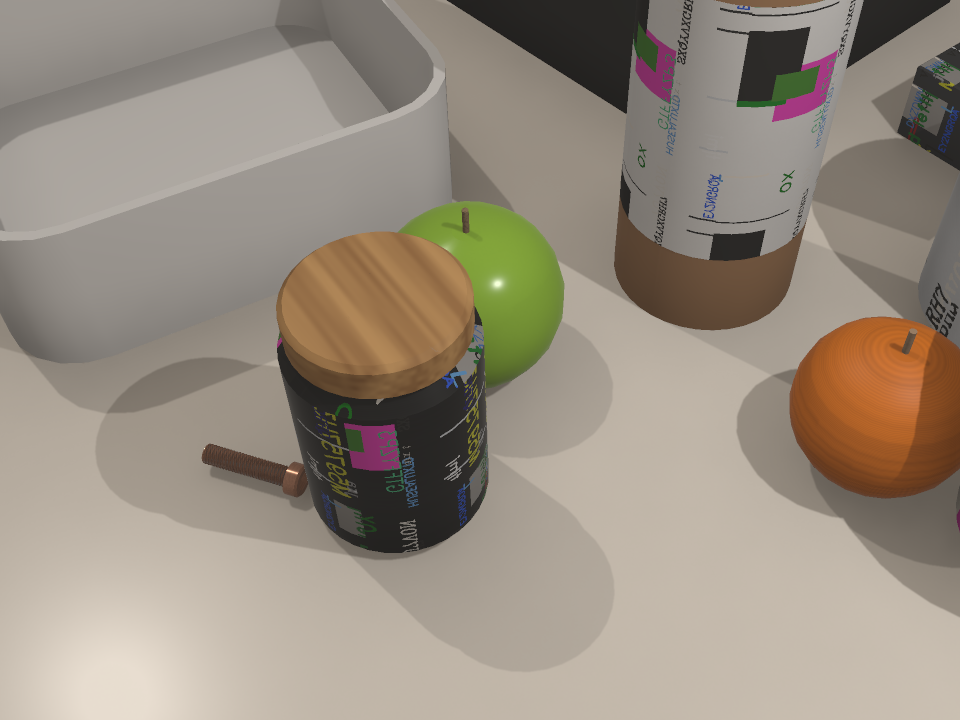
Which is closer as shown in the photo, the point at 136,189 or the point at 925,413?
the point at 925,413

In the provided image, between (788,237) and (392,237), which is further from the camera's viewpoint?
(788,237)

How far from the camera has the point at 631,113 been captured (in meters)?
0.42

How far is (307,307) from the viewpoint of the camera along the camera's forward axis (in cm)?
34.2

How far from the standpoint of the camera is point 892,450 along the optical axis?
1.227ft

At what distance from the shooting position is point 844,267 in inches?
19.29

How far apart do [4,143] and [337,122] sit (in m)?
0.16

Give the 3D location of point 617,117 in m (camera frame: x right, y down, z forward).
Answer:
(0.068, -0.120, 0.562)

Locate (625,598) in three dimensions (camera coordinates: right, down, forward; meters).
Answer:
(0.050, 0.082, 0.389)

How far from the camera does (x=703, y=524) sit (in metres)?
0.41

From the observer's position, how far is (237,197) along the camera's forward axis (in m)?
0.44

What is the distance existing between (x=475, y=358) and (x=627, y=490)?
99 mm

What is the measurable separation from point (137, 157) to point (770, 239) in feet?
0.99

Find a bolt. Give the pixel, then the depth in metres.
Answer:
[258, 468], 0.417 metres

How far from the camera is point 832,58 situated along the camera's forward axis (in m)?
0.38

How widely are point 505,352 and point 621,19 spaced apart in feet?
0.67

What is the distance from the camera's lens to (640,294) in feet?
1.55
